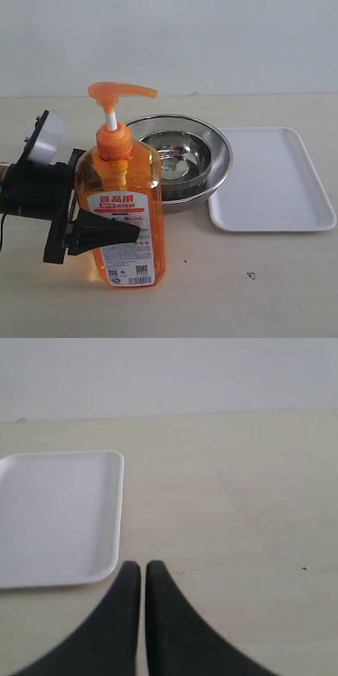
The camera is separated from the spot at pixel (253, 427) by 0.626 m.
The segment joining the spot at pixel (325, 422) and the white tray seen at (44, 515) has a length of 0.506 m.
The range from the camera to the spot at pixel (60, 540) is 0.395 m.
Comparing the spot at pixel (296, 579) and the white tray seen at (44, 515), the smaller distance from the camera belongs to the spot at pixel (296, 579).
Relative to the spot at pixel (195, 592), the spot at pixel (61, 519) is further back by 0.087 m.
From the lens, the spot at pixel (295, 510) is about 0.435 m away.
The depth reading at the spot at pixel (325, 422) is 0.635 m.
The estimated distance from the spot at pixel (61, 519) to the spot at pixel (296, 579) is 0.272 m.
